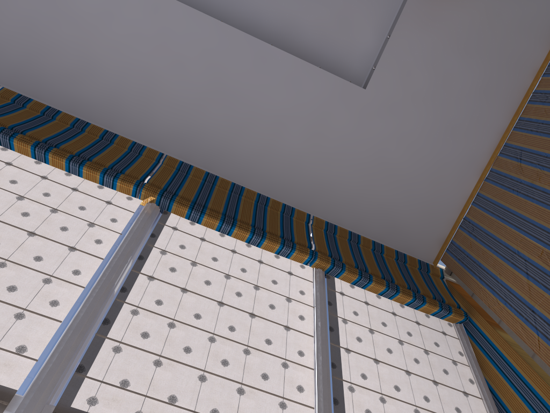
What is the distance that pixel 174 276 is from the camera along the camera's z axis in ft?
10.9

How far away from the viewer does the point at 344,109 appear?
457 cm

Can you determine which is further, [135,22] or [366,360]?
[135,22]

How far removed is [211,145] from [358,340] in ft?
7.47

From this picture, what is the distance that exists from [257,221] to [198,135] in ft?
3.50

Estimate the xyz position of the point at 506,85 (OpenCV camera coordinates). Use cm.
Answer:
(214, -121, 460)

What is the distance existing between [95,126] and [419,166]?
10.3ft

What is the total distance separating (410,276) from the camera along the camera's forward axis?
463 centimetres

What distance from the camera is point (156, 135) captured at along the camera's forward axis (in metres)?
4.54

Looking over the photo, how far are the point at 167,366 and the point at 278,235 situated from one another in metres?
1.72

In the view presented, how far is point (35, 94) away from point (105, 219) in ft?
5.65

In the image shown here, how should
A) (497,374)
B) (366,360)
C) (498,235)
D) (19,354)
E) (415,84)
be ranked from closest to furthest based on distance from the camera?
(19,354) < (366,360) < (497,374) < (498,235) < (415,84)

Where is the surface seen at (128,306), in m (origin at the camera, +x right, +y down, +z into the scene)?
(-0.96, 0.58, 2.92)

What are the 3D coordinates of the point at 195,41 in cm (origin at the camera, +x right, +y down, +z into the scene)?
(-82, -154, 433)

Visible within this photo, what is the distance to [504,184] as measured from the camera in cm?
442

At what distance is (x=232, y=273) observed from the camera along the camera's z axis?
3.62 meters

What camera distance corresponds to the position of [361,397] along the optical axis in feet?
10.2

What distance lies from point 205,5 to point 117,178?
75.1 inches

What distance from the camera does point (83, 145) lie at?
4067 mm

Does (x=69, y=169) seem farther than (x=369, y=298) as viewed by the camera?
No

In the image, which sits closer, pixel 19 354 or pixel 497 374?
pixel 19 354

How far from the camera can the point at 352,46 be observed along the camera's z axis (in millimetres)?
4640

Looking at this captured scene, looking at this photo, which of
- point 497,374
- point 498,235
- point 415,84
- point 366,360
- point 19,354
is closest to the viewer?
point 19,354
